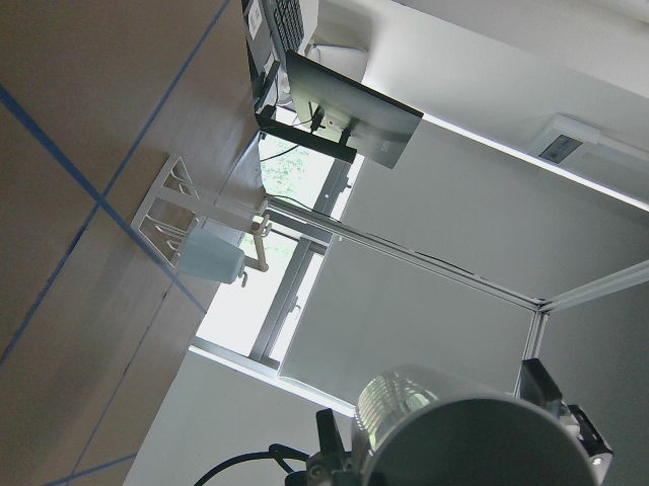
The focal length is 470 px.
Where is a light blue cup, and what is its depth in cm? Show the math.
Position in the image: (210, 258)
Edge pixels: (184, 246), (239, 273)
Span in the image = sqrt((239 - 184)^2 + (273 - 246)^2) = 61 px
Actual span ≈ 9.1 cm
Distance = focal length * actual span / span in the image = 470 * 9.1 / 61 = 70.1 cm
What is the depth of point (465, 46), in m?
2.23
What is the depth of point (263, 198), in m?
1.44
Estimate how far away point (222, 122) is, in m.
0.88
